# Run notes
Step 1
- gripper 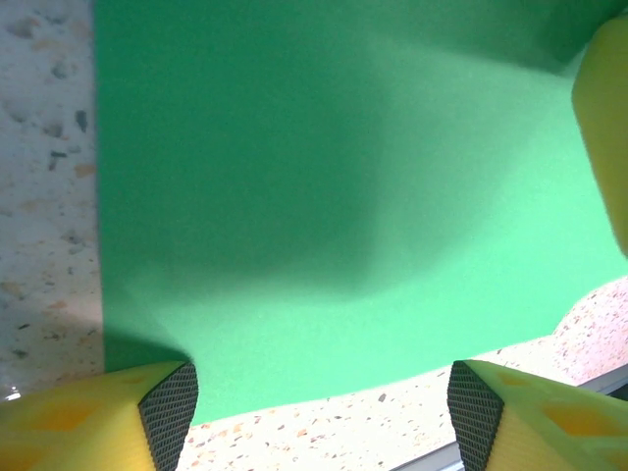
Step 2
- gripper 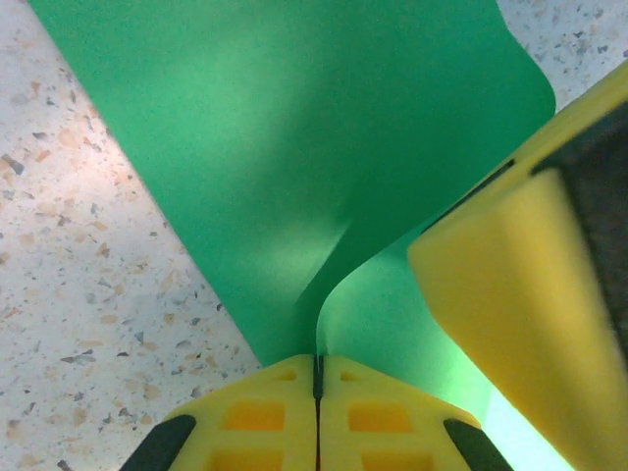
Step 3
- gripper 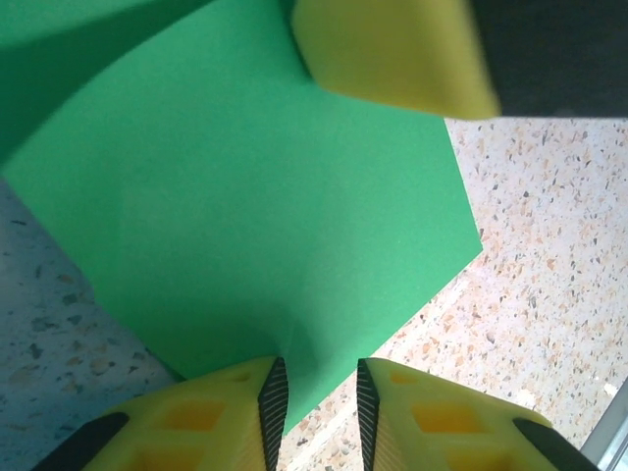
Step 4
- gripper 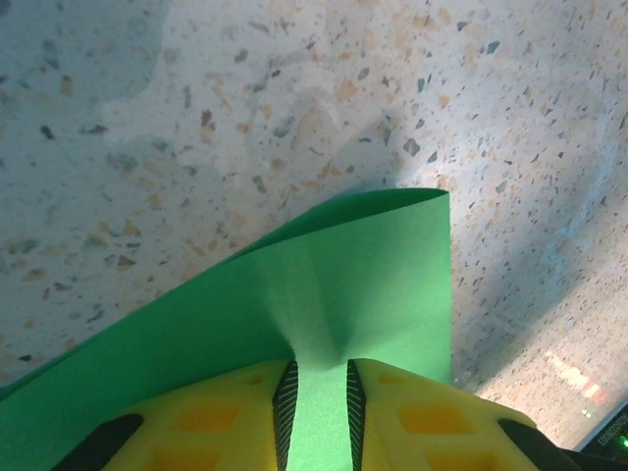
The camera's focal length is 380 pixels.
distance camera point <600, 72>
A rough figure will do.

11 cm

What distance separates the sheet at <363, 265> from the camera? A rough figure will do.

9 cm

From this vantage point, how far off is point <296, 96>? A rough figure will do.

6 cm

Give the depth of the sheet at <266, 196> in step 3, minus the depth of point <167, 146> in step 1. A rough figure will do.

2 cm

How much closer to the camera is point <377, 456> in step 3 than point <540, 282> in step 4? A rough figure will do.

7 cm

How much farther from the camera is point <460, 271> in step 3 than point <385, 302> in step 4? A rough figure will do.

3 cm

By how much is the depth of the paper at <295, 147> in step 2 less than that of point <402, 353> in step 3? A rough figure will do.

3 cm

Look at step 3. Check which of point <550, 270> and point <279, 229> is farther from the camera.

point <550, 270>

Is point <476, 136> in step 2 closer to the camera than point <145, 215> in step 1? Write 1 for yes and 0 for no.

0

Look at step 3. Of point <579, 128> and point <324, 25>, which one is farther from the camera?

point <579, 128>

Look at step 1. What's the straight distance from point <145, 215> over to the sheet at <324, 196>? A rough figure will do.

4 cm

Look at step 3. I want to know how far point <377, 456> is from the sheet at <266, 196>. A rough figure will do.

6 cm

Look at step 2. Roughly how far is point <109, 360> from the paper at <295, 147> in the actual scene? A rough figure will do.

6 cm

